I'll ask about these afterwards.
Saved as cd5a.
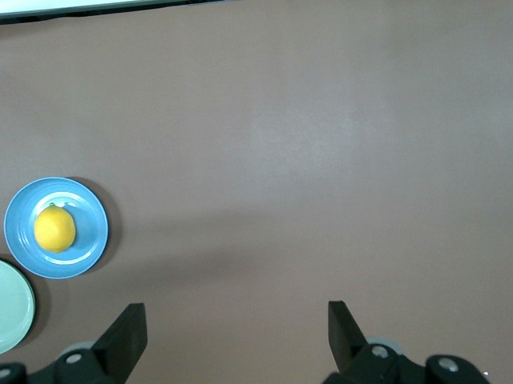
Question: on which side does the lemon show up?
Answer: left

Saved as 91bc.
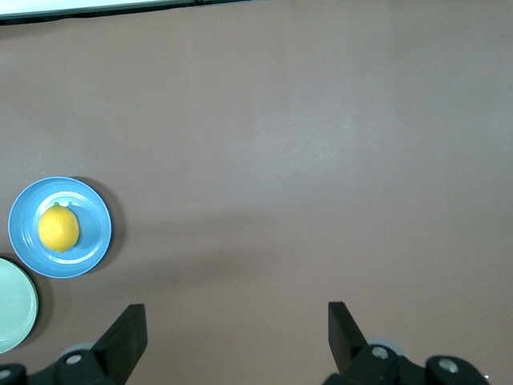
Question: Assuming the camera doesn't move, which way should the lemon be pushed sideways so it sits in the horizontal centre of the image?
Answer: right

